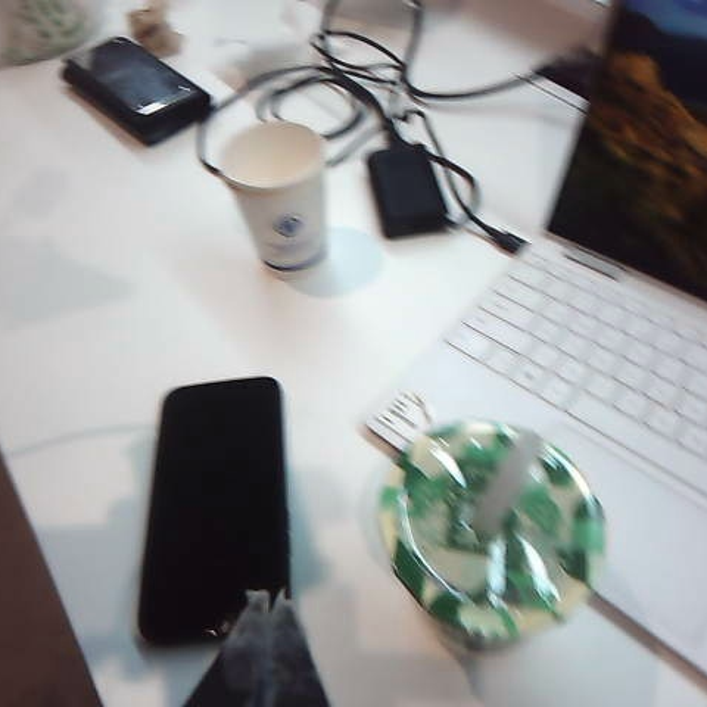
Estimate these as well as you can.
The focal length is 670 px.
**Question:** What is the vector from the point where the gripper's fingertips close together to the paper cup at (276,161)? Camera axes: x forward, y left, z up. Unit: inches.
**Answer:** [15.1, 1.1, 6.8]

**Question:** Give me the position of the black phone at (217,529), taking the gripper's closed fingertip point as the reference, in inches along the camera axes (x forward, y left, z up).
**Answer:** [11.1, 2.1, -2.5]

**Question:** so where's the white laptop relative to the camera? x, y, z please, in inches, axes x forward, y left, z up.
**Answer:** [16.8, -7.5, 0.3]

